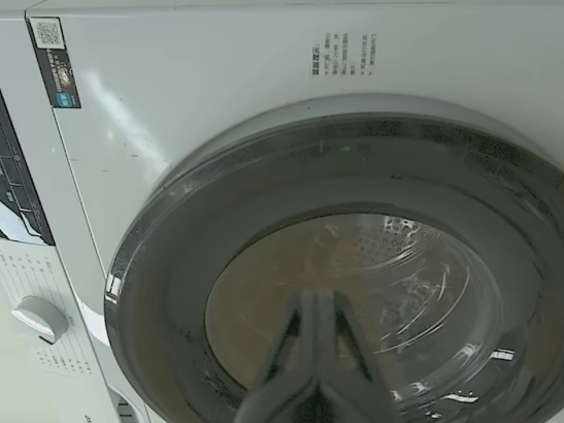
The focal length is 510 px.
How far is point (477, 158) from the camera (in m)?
0.37
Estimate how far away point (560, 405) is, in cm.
56.6
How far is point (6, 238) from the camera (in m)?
0.49
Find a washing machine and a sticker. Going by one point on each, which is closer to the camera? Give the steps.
Washing machine: pixel (178, 134), depth ~ 41.5 cm
Sticker: pixel (343, 54), depth ~ 37.6 cm
Depths: 37.6 < 41.5
Answer: sticker
